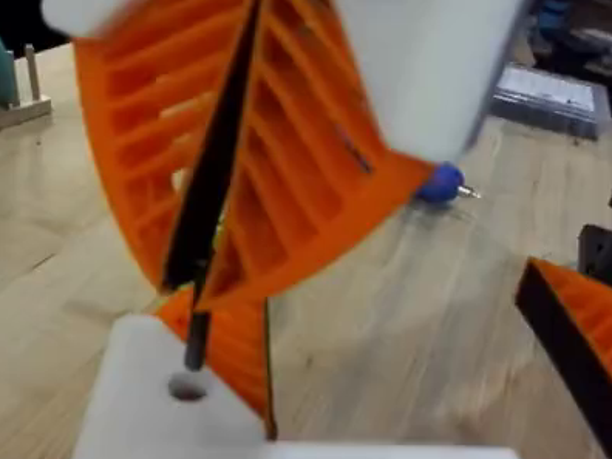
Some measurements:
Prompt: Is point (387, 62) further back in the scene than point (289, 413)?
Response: Nope.

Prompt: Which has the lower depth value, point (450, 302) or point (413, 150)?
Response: Point (413, 150).

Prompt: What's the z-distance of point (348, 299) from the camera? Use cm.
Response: 43.7 centimeters.

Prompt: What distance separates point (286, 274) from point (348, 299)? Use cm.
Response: 31.0 centimeters.

